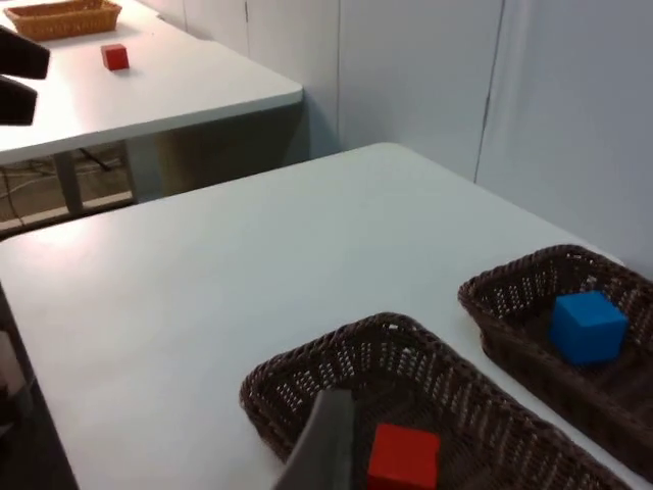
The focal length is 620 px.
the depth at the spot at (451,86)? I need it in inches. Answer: 38.2
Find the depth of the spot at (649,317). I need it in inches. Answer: 25.4
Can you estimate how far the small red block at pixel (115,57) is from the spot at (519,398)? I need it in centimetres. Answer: 115.2
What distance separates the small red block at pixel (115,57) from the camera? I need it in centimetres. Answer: 136.7
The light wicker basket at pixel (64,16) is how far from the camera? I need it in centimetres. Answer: 156.1
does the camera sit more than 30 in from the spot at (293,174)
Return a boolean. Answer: true
